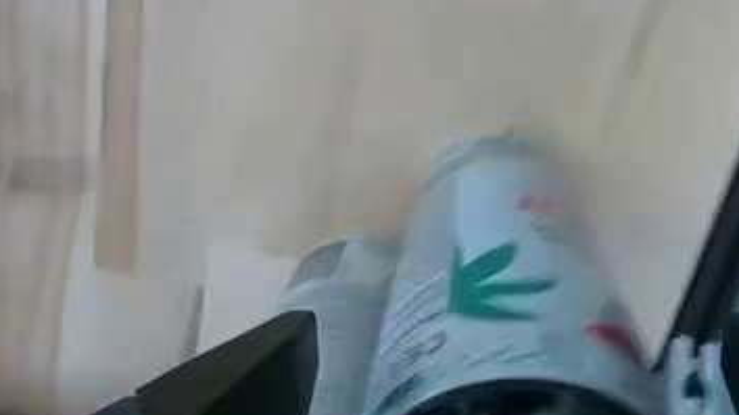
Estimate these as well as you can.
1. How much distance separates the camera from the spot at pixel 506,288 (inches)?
4.7in
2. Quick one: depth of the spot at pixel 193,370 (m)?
0.084m
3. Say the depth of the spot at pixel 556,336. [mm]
106mm
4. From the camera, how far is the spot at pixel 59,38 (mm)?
251mm
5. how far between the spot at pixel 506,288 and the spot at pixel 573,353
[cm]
2.1cm
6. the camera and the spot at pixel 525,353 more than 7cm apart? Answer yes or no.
yes
